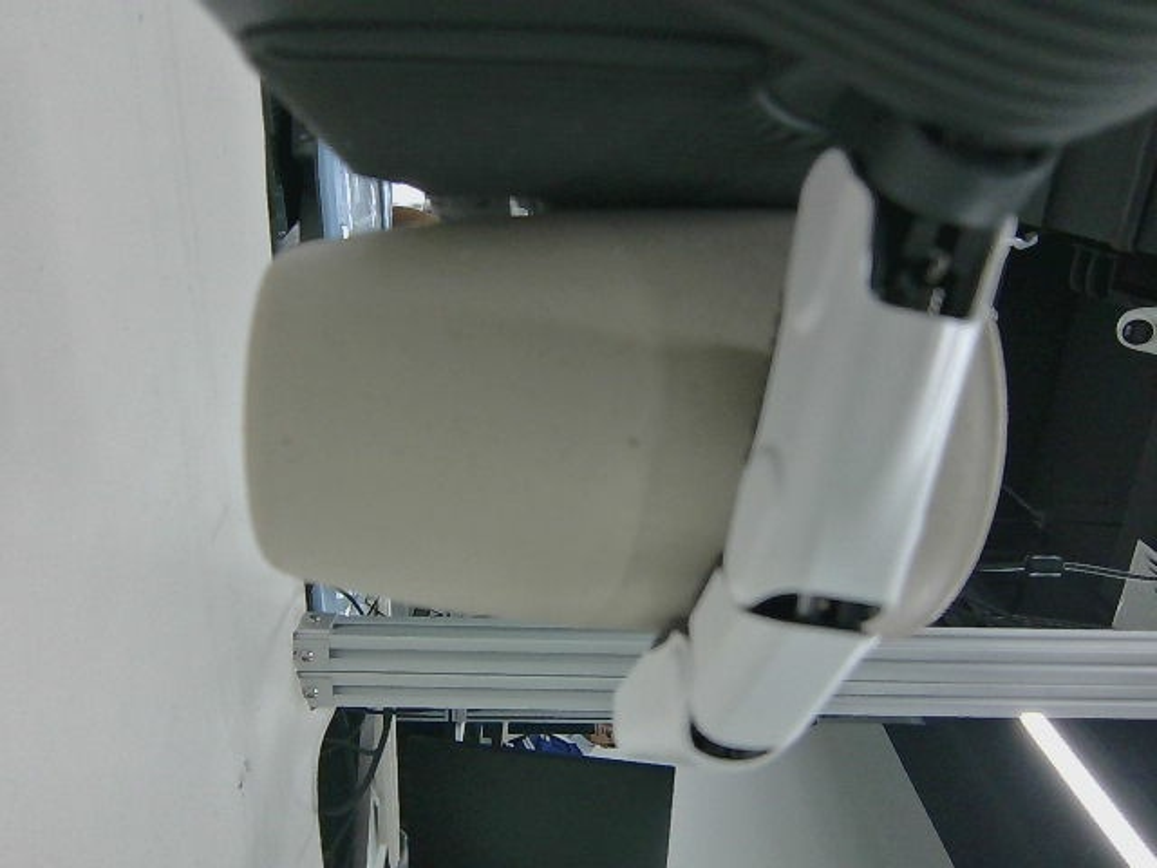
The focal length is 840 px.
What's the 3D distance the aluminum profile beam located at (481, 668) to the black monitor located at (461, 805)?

507 mm

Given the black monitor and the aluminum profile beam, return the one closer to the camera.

the aluminum profile beam

